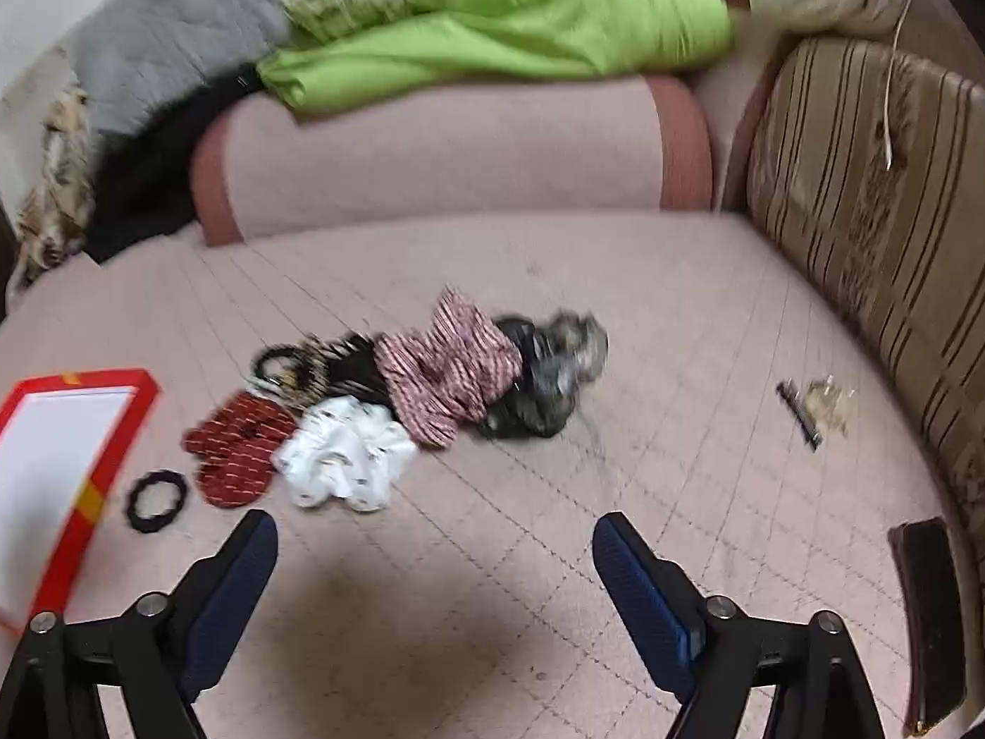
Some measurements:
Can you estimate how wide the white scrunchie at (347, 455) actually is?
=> I'd put it at 6.8 cm.
